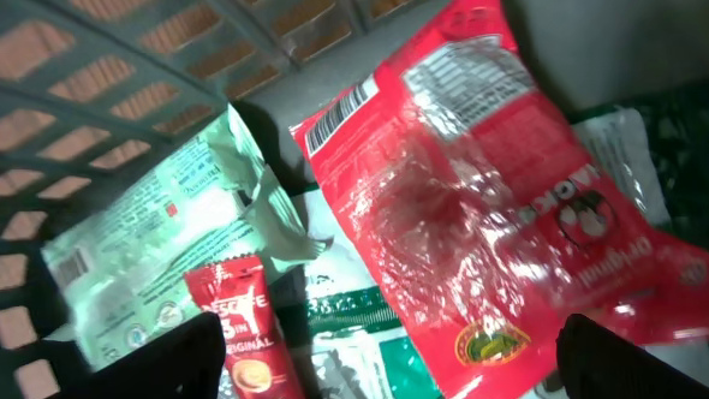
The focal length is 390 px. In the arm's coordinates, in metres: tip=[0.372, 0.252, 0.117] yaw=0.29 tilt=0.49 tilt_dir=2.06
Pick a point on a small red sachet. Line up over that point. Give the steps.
Small red sachet: pixel (246, 340)
Spot straight below the gripper: (400, 289)
Error right in the picture ≈ -0.064 m
Error up in the picture ≈ -0.025 m
Picture right, in the arm's axes = (cos(yaw), sin(yaw)) = (cos(0.29), sin(0.29)) = (0.958, 0.286)
Picture up, in the arm's axes = (-sin(yaw), cos(yaw)) = (-0.286, 0.958)
Move = error right · picture right + error up · picture up = -0.064 · (0.958, 0.286) + (-0.025) · (-0.286, 0.958) = (-0.054, -0.042) m
Target = tip + move = (0.372, 0.252) + (-0.054, -0.042) = (0.318, 0.210) m
Distance to move = √((-0.054)² + (-0.042)²) = 0.068 m
Lined up before moving (within 0.02 m)? 0.068 ≥ 0.02, so no
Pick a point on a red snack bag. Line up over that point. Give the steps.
Red snack bag: pixel (482, 221)
Spot straight below the gripper: (400, 289)
Error right in the picture ≈ 0.029 m
Error up in the picture ≈ 0.027 m
Picture right, in the arm's axes = (cos(yaw), sin(yaw)) = (cos(0.29), sin(0.29)) = (0.958, 0.286)
Picture up, in the arm's axes = (-sin(yaw), cos(yaw)) = (-0.286, 0.958)
Move = error right · picture right + error up · picture up = 0.029 · (0.958, 0.286) + 0.027 · (-0.286, 0.958) = (0.020, 0.034) m
Target = tip + move = (0.372, 0.252) + (0.020, 0.034) = (0.392, 0.286) m
Distance to move = √(0.020² + 0.034²) = 0.039 m
Lined up before moving (within 0.02 m)? 0.039 ≥ 0.02, so no
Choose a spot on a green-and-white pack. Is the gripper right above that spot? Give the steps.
Green-and-white pack: pixel (349, 329)
Spot straight below the gripper: (400, 289)
Error right in the picture ≈ -0.025 m
Error up in the picture ≈ -0.025 m
Picture right, in the arm's axes = (cos(yaw), sin(yaw)) = (cos(0.29), sin(0.29)) = (0.958, 0.286)
Picture up, in the arm's axes = (-sin(yaw), cos(yaw)) = (-0.286, 0.958)
Move = error right · picture right + error up · picture up = -0.025 · (0.958, 0.286) + (-0.025) · (-0.286, 0.958) = (-0.017, -0.031) m
Target = tip + move = (0.372, 0.252) + (-0.017, -0.031) = (0.355, 0.221) m
Distance to move = √((-0.017)² + (-0.031)²) = 0.035 m
Lined up (within 0.02 m)? 0.035 ≥ 0.02, so no
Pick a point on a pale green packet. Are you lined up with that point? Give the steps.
Pale green packet: pixel (152, 251)
Spot straight below the gripper: (400, 289)
Error right in the picture ≈ -0.112 m
Error up in the picture ≈ 0.010 m
Picture right, in the arm's axes = (cos(yaw), sin(yaw)) = (cos(0.29), sin(0.29)) = (0.958, 0.286)
Picture up, in the arm's axes = (-sin(yaw), cos(yaw)) = (-0.286, 0.958)
Move = error right · picture right + error up · picture up = -0.112 · (0.958, 0.286) + 0.010 · (-0.286, 0.958) = (-0.110, -0.022) m
Target = tip + move = (0.372, 0.252) + (-0.110, -0.022) = (0.262, 0.230) m
Distance to move = √((-0.110)² + (-0.022)²) = 0.112 m
Lined up (within 0.02 m)? 0.112 ≥ 0.02, so no
